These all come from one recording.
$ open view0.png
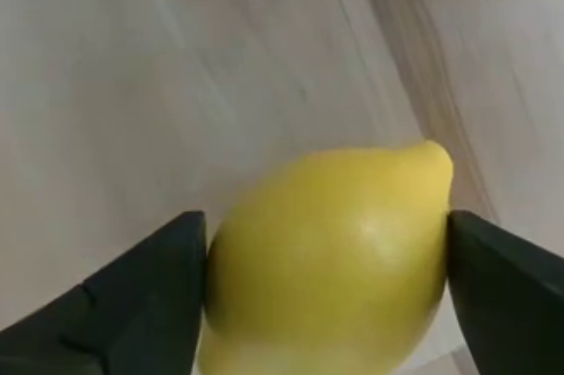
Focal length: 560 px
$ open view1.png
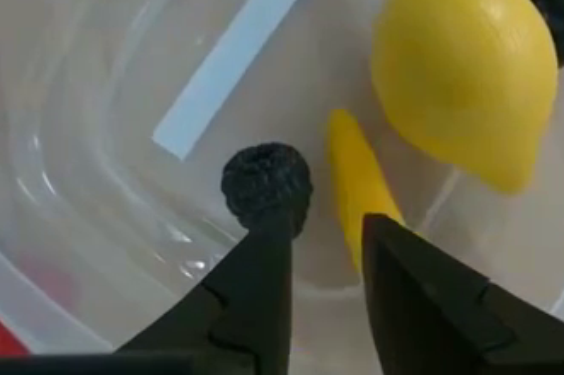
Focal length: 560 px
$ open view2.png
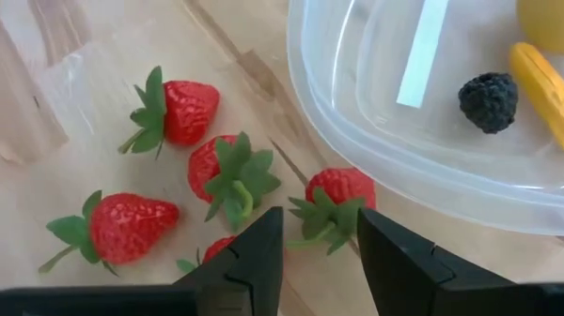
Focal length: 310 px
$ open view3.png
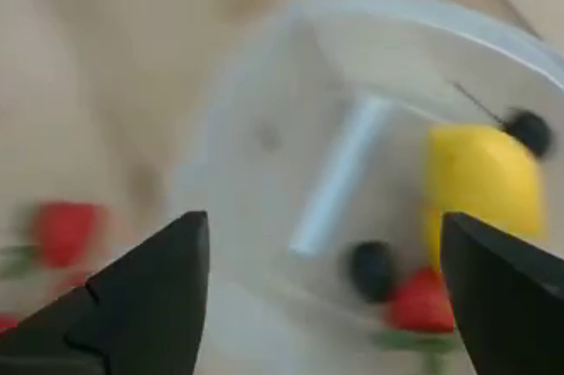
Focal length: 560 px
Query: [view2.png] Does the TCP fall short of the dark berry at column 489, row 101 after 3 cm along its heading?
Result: yes
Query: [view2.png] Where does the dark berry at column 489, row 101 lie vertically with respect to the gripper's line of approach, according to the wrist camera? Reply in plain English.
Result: To bring the jaws onto the dark berry at column 489, row 101 vertically in the wrist view, the gripper should travel 3.6 cm up.
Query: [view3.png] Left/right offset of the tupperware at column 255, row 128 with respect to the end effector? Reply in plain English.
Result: The horizontal offset in the image from the tool tip to the tupperware at column 255, row 128 is 2.8 cm to the left.
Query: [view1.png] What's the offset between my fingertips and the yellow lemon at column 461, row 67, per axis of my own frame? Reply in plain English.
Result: For the tool tip to get to the yellow lemon at column 461, row 67, move it 2.9 cm to the right, 2.7 cm up and 2.9 cm forward.
